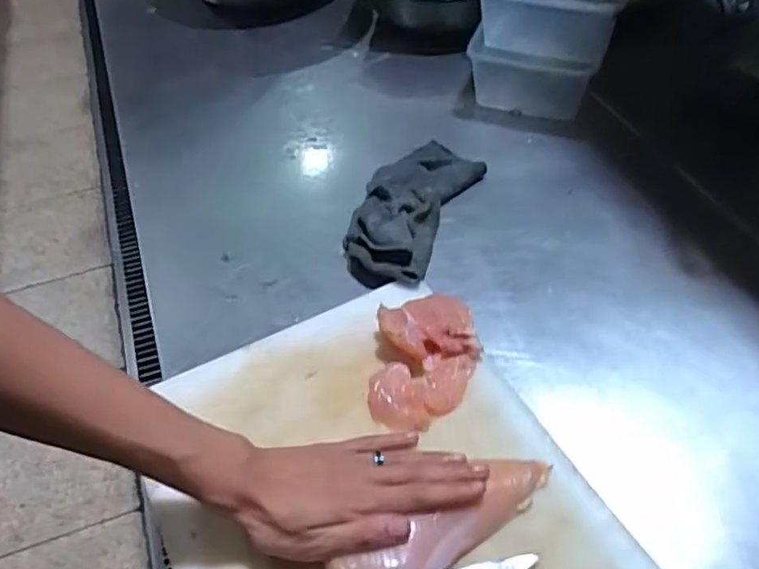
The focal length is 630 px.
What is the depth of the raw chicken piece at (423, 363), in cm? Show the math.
Endpoints: (423, 296), (423, 431)
Actual size ≈ 11.5 cm
Size in pixels = 431 - 296 = 135 px
Distance = focal length * actual size / size in pixels = 630 * 11.5 / 135 = 53.7 cm
